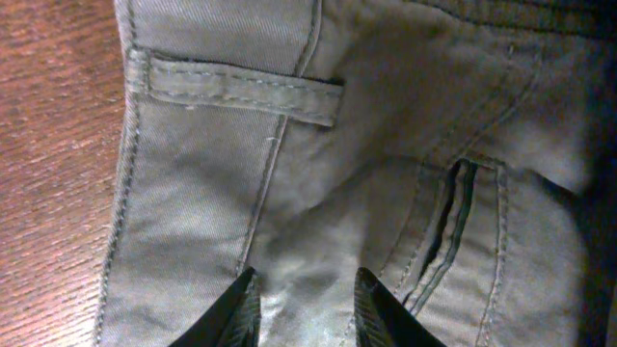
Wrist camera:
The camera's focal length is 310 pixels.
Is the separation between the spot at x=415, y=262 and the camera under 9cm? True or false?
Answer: False
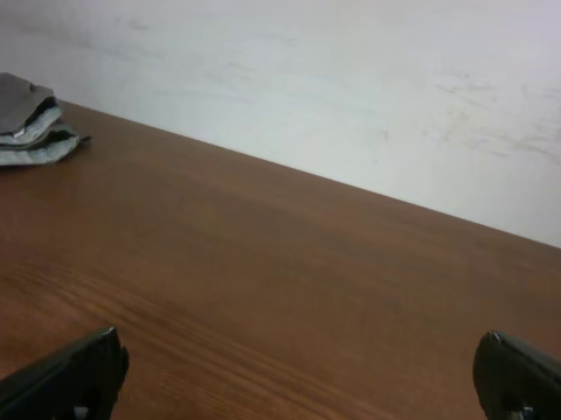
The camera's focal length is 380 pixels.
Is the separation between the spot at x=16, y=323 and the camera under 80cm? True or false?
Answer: True
